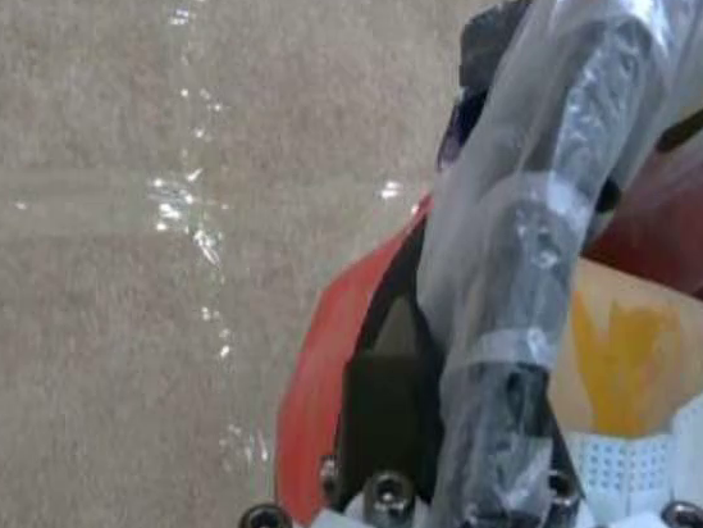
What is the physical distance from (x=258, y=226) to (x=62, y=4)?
7.87 inches

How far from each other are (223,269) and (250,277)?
0.021 m

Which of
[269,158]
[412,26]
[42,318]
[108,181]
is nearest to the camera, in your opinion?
[42,318]

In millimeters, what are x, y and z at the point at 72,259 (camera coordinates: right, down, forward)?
(-195, -2, 446)

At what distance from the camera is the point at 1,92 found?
0.469 m

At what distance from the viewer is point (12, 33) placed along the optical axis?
48.8 cm

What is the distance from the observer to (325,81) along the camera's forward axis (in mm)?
600

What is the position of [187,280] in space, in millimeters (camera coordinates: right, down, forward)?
(-123, 10, 474)

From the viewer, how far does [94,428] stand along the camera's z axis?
41.1 centimetres

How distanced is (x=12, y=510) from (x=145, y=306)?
13.2 cm

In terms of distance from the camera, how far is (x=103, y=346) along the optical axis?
0.432 meters

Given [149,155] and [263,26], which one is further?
[263,26]

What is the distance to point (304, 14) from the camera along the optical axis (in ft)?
2.029

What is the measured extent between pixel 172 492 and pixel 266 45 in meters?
0.317

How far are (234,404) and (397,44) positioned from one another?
1.140 ft

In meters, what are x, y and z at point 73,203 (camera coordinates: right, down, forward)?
(-0.200, -0.032, 0.461)

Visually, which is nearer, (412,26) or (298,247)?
(298,247)

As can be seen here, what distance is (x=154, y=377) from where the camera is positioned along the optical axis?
43.9 centimetres

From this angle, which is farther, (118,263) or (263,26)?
(263,26)

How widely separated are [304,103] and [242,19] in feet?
0.257

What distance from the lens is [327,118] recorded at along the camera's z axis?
0.586 meters

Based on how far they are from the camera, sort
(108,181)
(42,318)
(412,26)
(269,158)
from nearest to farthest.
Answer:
(42,318), (108,181), (269,158), (412,26)

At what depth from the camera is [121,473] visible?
0.406 metres
